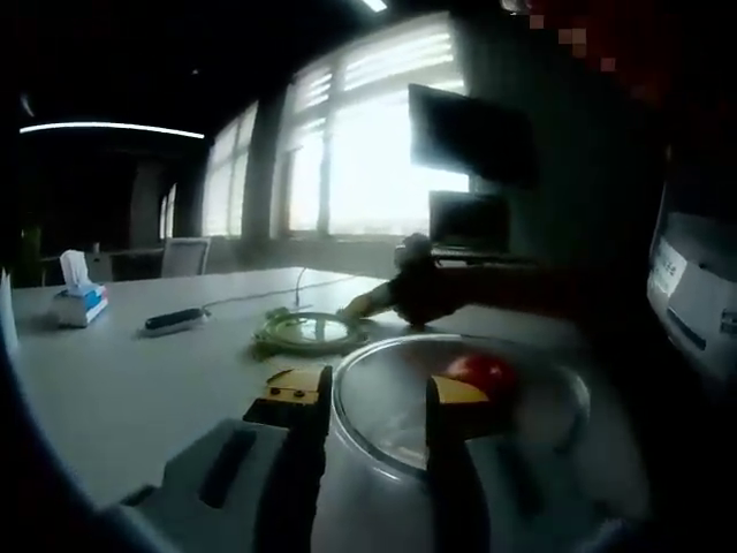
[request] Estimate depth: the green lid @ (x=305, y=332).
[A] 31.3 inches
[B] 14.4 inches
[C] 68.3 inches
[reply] [B] 14.4 inches
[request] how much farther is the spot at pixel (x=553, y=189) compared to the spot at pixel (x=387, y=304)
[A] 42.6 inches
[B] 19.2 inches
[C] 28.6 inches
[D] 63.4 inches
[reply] [B] 19.2 inches
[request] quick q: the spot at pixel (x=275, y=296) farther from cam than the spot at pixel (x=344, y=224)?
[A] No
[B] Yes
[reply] [A] No
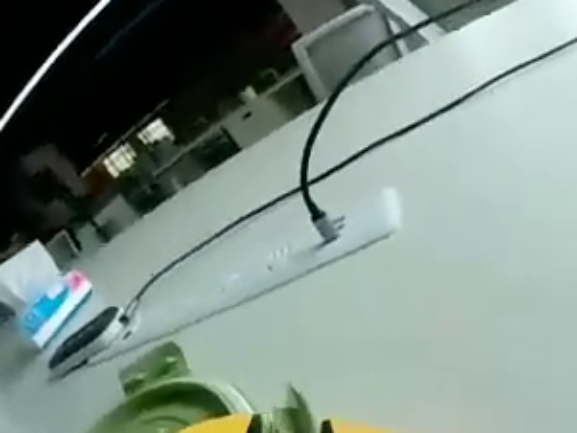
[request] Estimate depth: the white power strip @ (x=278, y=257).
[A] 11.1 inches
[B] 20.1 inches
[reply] [A] 11.1 inches
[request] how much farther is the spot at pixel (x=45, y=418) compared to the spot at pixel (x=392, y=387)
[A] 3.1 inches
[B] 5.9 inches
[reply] [B] 5.9 inches
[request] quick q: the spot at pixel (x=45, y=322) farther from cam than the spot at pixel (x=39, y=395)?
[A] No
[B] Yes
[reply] [B] Yes
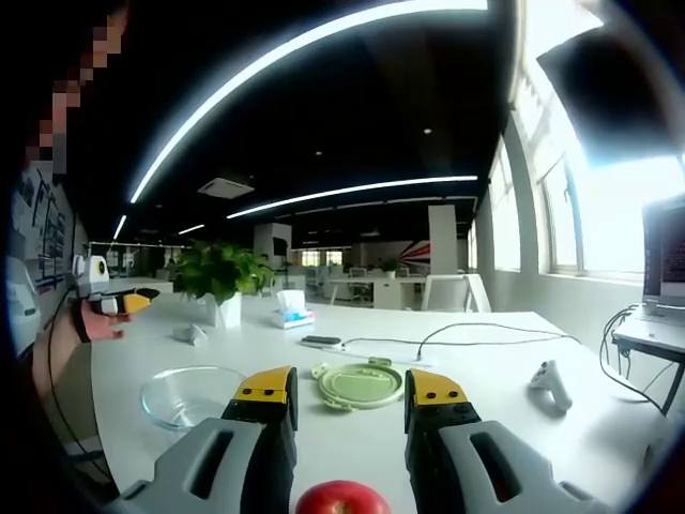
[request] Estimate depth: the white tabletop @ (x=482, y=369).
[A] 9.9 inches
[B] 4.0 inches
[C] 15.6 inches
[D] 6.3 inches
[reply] [C] 15.6 inches
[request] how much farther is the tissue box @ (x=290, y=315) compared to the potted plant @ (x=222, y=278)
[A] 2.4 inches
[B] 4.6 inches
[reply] [B] 4.6 inches
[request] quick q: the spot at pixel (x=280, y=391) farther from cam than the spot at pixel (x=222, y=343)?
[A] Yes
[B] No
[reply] [B] No
